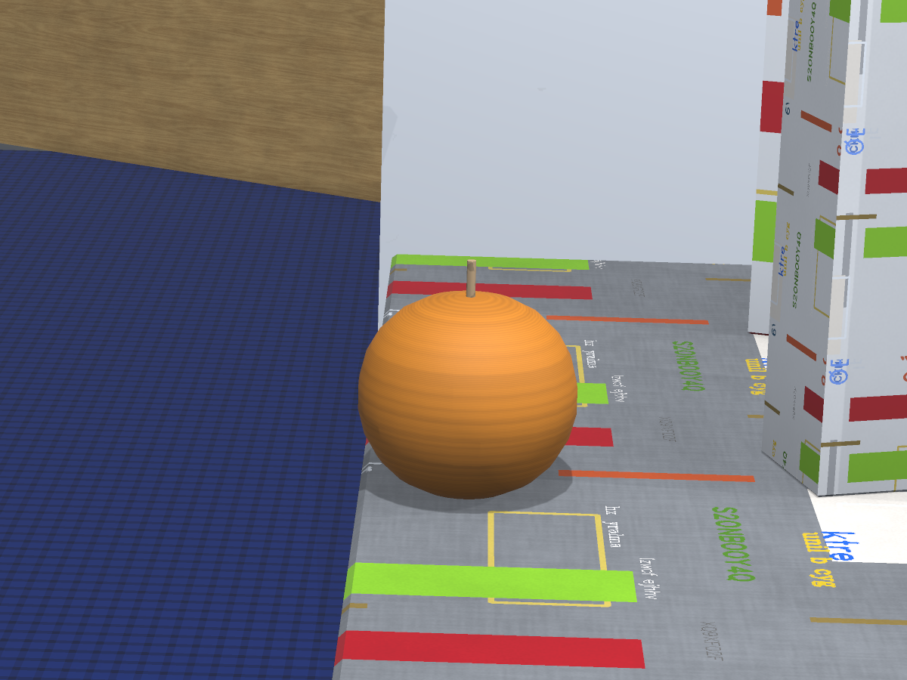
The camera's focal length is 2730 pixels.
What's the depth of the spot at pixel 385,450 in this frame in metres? Approximately 0.742 m
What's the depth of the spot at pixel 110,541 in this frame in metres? Approximately 3.170 m
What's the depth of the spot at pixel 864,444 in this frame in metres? Approximately 0.766 m
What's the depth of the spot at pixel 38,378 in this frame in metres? Approximately 3.794 m
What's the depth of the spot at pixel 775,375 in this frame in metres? Approximately 0.791 m
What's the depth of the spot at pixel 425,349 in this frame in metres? Approximately 0.731 m
